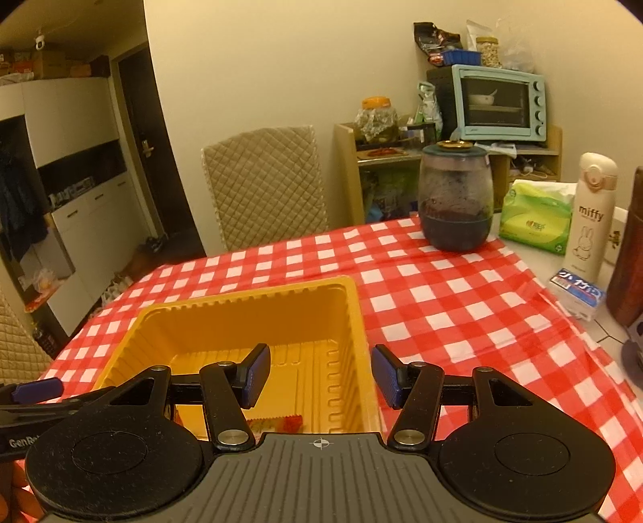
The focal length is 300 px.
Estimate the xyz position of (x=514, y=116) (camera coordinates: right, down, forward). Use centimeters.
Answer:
(77.8, -65.1, 89.4)

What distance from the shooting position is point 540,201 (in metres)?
0.397

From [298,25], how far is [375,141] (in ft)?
2.118

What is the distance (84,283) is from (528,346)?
8.475ft

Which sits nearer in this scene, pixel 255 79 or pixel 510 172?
pixel 510 172

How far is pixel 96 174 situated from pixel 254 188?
2245mm

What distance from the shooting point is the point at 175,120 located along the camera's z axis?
110.9cm

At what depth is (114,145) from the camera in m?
2.300

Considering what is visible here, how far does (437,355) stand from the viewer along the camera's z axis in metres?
0.289

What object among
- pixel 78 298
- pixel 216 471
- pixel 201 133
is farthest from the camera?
pixel 78 298

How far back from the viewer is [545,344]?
25.7 cm

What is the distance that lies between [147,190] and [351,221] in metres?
2.576

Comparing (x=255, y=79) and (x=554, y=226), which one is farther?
(x=255, y=79)

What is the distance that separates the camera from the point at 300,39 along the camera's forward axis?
0.974m

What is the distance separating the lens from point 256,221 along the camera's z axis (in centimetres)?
113.1

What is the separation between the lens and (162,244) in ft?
9.267

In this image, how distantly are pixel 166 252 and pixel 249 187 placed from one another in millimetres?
2079

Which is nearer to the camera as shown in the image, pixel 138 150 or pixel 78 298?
pixel 78 298

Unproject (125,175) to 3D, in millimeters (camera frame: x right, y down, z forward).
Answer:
(-1971, -1037, 2427)

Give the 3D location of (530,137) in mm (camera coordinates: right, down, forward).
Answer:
(858, -577, 909)

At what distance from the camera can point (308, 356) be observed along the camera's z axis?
323mm

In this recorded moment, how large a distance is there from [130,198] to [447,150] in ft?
10.002

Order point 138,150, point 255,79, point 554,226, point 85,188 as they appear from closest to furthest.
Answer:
point 554,226 < point 255,79 < point 85,188 < point 138,150
